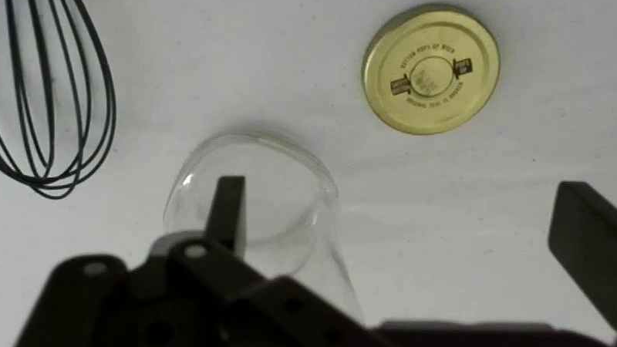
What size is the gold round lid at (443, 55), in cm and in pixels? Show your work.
True size ≈ 6.6 cm
Edge pixels: (381, 118), (478, 21)
Size in pixels = √((478 - 381)² + (118 - 21)²) = 137 px
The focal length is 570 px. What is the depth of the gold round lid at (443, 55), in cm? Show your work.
Depth = focal length · true size / size in pixels = 570 · 6.6 / 137 = 27.5 cm
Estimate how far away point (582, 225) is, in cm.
14.4
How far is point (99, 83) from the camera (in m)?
0.279
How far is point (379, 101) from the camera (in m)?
0.284
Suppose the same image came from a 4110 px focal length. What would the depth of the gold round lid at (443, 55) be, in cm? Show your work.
Depth = focal length · true size / size in pixels = 4110 · 6.6 / 137 = 198.0 cm
